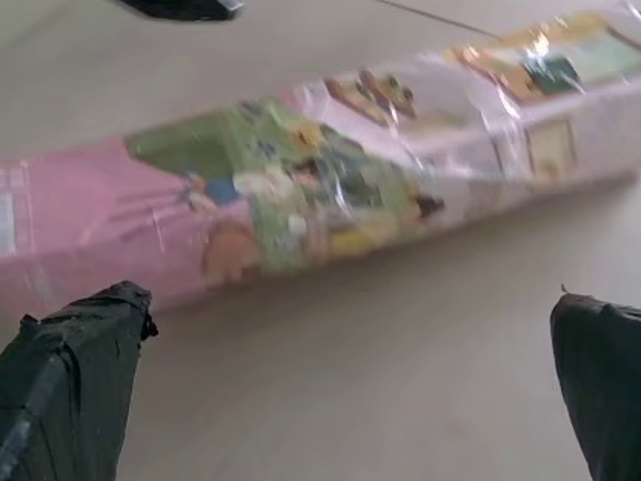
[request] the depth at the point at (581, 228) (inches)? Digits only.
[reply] 10.2
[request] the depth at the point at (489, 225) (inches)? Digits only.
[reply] 10.3
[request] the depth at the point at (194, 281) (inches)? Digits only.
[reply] 8.3
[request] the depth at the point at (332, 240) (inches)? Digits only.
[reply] 8.5
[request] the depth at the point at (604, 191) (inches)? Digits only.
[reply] 10.7
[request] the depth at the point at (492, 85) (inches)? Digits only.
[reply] 9.5
